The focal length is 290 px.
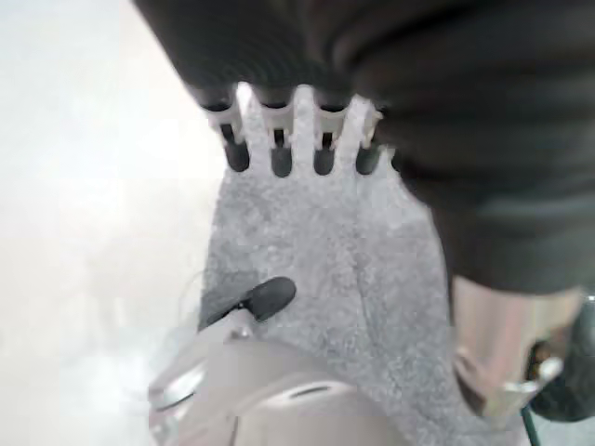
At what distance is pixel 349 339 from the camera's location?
59.5 cm

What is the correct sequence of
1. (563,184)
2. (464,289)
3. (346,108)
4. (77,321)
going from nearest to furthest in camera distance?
(563,184) → (464,289) → (346,108) → (77,321)

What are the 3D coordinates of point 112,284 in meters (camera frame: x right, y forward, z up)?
(-0.373, 0.569, -0.087)

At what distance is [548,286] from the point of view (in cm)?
6.4

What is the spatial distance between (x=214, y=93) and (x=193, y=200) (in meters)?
0.544

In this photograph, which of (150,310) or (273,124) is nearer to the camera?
(273,124)

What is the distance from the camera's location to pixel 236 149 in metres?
0.156

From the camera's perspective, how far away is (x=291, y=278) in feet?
2.095

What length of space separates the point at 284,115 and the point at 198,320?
1.751ft

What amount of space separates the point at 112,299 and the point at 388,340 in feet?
1.821

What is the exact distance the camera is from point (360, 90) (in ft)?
0.209

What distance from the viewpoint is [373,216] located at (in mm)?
662

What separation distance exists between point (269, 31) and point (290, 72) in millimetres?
14

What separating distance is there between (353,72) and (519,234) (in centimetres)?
4.6

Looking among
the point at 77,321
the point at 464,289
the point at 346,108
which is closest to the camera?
the point at 464,289

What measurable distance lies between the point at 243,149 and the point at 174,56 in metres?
0.075

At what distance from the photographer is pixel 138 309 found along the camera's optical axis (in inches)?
22.51

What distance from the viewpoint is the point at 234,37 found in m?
0.073

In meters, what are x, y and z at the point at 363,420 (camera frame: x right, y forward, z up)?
(0.031, 0.156, -0.096)

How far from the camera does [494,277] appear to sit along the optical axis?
6.4 centimetres

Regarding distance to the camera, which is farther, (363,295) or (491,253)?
(363,295)

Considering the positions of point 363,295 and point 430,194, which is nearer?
point 430,194

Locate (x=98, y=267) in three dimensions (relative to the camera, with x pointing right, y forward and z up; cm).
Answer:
(-40.2, 57.3, -5.3)
